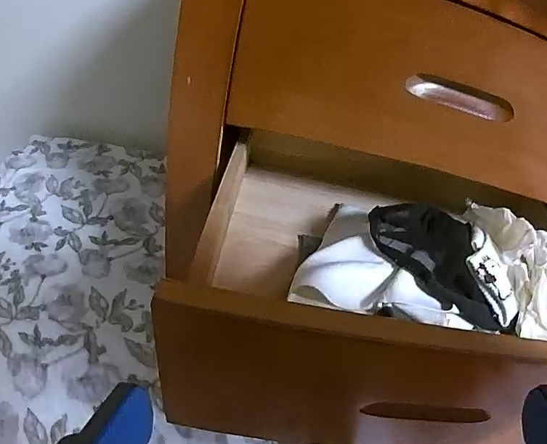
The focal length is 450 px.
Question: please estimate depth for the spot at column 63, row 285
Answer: 54.7 centimeters

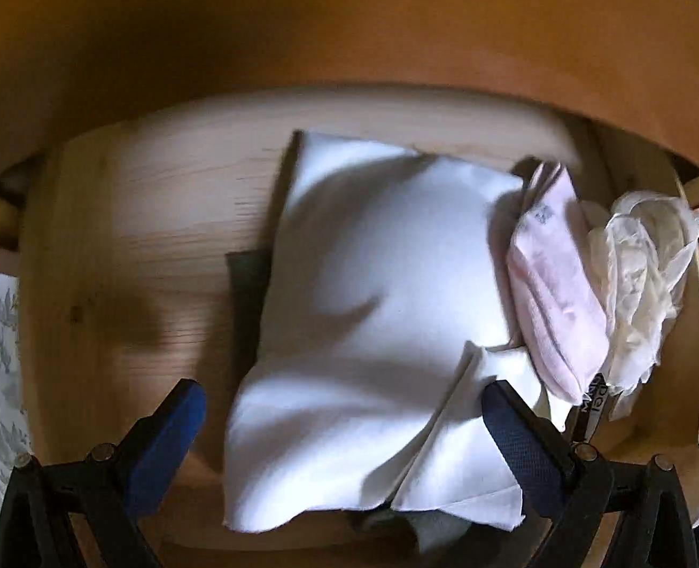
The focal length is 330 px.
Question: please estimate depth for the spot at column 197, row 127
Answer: 17.1 centimeters

